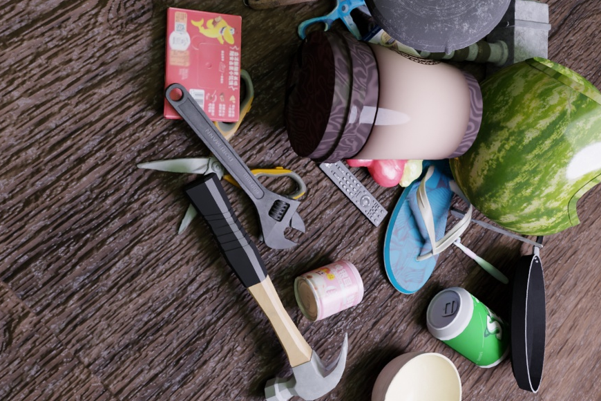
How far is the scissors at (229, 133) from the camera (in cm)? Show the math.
Opposite edges: (177, 233), (295, 173)
Physical size across the line of sight ~ 17.1 cm
Apparent size = sqrt((295 - 177)**2 + (233 - 173)**2) = 132 px
Focal length ~ 630 px
Depth = focal length * physical size / apparent size = 630 * 17.1 / 132 = 81.6 cm
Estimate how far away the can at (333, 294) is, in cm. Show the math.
Opposite edges: (296, 302), (361, 278)
Physical size across the line of sight ~ 9.6 cm
Apparent size = sqrt((361 - 296)**2 + (302 - 278)**2) = 69 px
Depth = focal length * physical size / apparent size = 630 * 9.6 / 69 = 87.7 cm
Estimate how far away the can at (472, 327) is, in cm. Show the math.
Opposite edges: (430, 301), (507, 353)
Physical size across the line of sight ~ 15.1 cm
Apparent size = sqrt((507 - 430)**2 + (353 - 301)**2) = 93 px
Depth = focal length * physical size / apparent size = 630 * 15.1 / 93 = 102.3 cm
